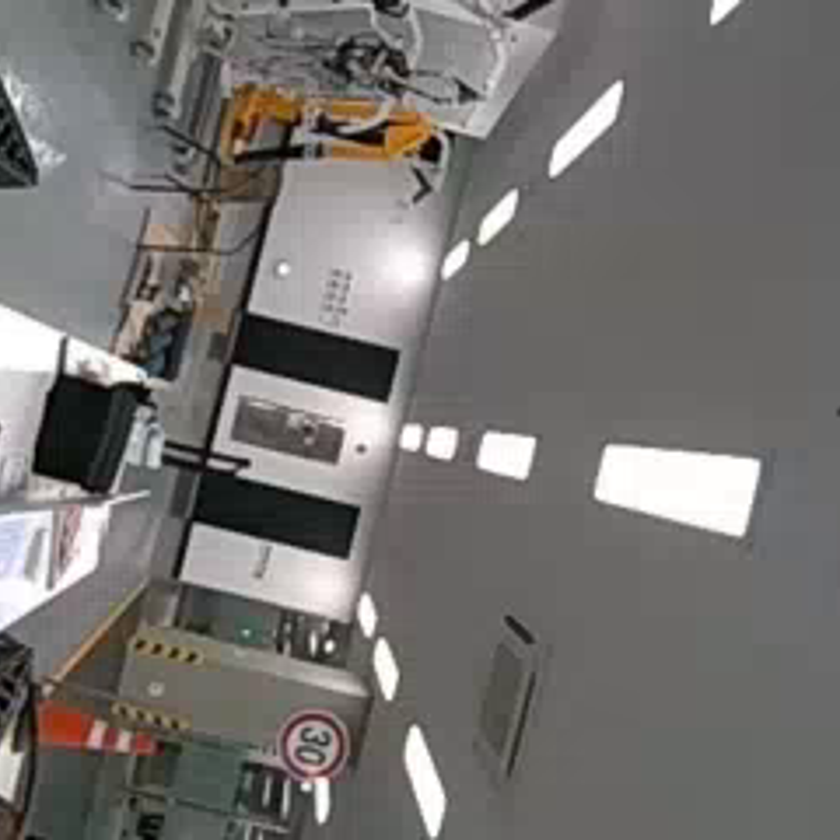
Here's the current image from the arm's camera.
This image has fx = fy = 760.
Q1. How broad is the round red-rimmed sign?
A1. around 0.46 m

